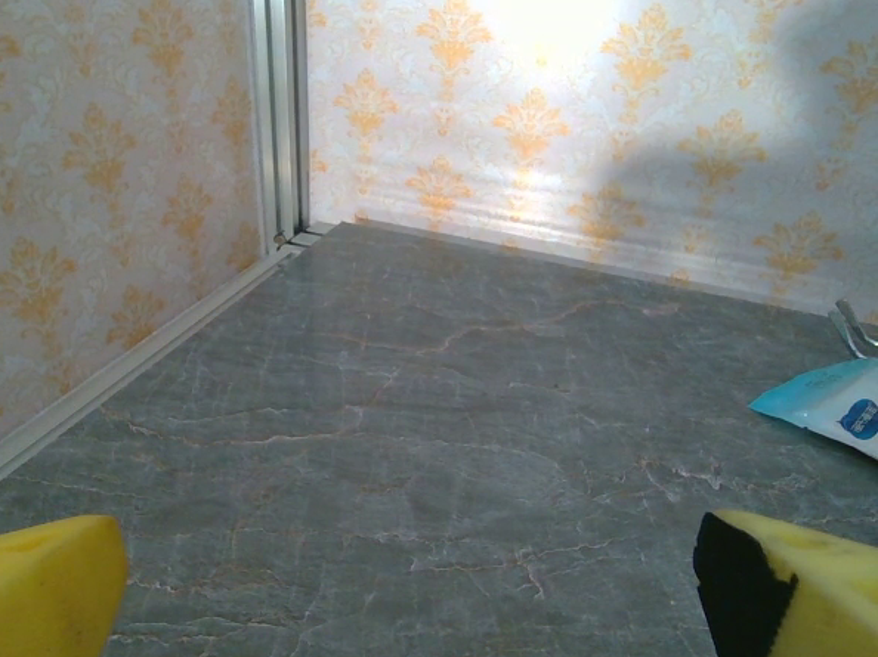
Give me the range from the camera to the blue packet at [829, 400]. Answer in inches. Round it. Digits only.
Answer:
12
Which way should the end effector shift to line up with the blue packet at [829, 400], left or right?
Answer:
right
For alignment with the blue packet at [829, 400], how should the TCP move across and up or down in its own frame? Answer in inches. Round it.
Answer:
9 right, 4 down
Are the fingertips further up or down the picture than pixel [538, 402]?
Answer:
down
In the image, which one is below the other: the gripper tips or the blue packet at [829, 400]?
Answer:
the gripper tips
